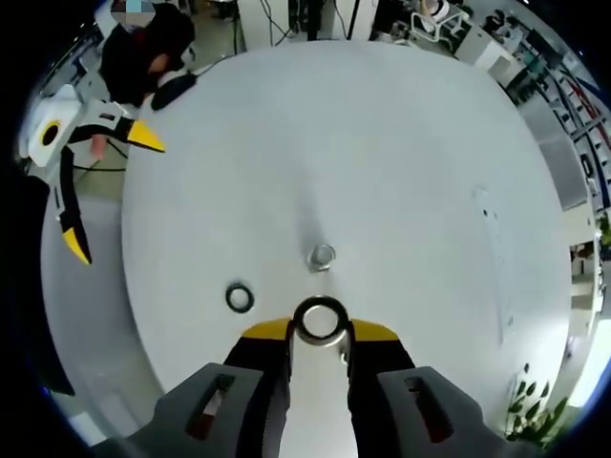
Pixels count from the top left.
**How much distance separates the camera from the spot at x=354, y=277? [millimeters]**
222 millimeters

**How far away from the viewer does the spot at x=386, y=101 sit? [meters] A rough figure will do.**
0.28 meters

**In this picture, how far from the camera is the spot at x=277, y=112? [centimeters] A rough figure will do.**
26 centimeters

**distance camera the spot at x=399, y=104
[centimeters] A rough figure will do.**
28 centimeters

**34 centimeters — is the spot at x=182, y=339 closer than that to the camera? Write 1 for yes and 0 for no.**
1

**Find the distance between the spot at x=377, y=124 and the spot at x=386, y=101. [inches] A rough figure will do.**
3 inches

